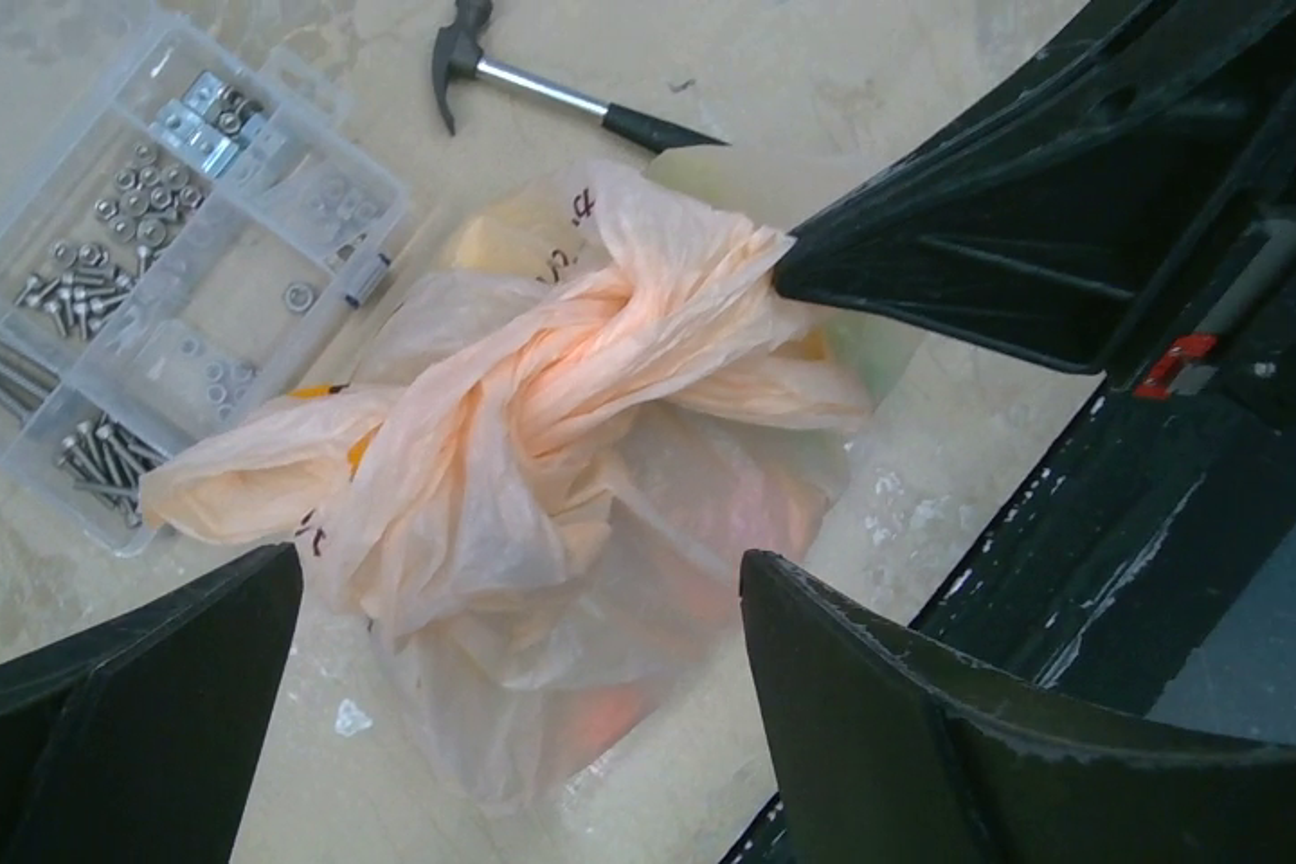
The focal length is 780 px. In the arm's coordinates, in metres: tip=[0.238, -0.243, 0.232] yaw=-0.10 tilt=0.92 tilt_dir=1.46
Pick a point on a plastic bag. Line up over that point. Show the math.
Plastic bag: at (526, 490)
Spot straight below the gripper: (519, 551)
Offset right in the picture ~ 0.001 m
Offset up in the picture ~ 0.015 m
Picture right, in the arm's axes = (cos(yaw), sin(yaw)) = (cos(-0.10), sin(-0.10)) = (0.995, -0.100)
Picture up, in the arm's axes = (-sin(yaw), cos(yaw)) = (0.100, 0.995)
Move = offset right * picture right + offset up * picture up = 0.001 * (0.995, -0.100) + 0.015 * (0.100, 0.995) = (0.002, 0.015) m
New position = tip + move = (0.238, -0.243) + (0.002, 0.015) = (0.240, -0.228) m
Length of the move = sqrt(0.002**2 + 0.015**2) = 0.015 m
Lined up to begin with (within 0.02 m)? 0.015 < 0.02, so yes
